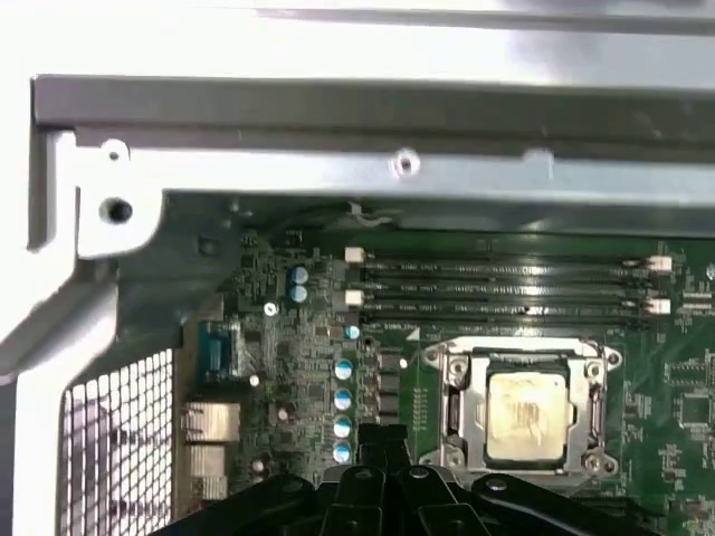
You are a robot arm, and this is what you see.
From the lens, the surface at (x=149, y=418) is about 166 mm away.
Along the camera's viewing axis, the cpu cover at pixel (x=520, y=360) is 223 mm out.
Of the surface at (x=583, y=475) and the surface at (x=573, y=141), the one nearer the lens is the surface at (x=573, y=141).
